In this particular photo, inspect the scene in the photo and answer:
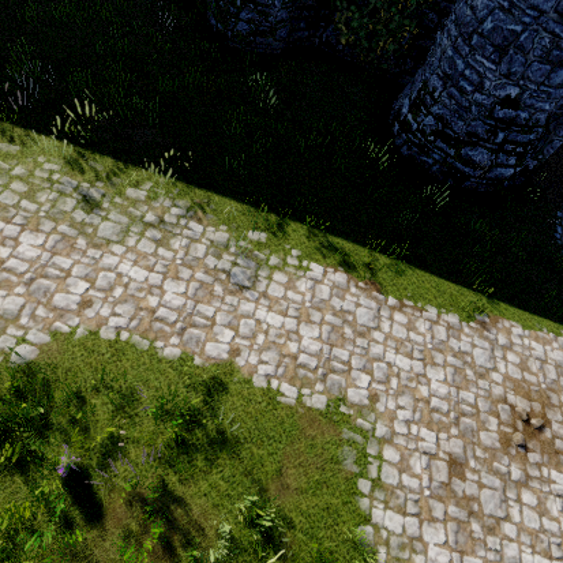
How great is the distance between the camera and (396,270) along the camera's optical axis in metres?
10.1

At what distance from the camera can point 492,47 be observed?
381 inches

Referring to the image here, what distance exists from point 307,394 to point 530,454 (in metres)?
4.64

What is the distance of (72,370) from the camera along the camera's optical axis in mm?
7449

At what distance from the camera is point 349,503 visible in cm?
755

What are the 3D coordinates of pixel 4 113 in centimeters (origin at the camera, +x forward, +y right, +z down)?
(964, -616, -379)

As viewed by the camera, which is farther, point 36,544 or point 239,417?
point 239,417

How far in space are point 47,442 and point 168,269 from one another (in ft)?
11.2

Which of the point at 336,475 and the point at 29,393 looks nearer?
the point at 29,393

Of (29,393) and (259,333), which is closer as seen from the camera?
(29,393)

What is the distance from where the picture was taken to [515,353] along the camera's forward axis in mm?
9918

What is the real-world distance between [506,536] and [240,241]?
7272mm

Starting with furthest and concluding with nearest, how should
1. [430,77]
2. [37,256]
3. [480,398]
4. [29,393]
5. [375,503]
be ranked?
[430,77] > [480,398] > [37,256] > [375,503] > [29,393]

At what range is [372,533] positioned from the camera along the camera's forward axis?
7.43 meters

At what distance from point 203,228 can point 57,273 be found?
2891 millimetres

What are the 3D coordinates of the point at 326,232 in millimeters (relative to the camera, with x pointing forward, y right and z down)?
(10216, 1084, -1215)

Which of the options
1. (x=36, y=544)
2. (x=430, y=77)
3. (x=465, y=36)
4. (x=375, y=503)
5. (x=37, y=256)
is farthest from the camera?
(x=430, y=77)

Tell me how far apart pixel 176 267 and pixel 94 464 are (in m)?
3.59

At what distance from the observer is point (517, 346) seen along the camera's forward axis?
10.0 metres

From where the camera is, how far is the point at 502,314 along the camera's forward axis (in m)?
10.5

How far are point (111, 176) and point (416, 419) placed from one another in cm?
803

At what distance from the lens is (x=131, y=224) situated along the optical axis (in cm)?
907

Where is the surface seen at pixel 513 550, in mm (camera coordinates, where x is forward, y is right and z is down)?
(7866, 3975, 4506)
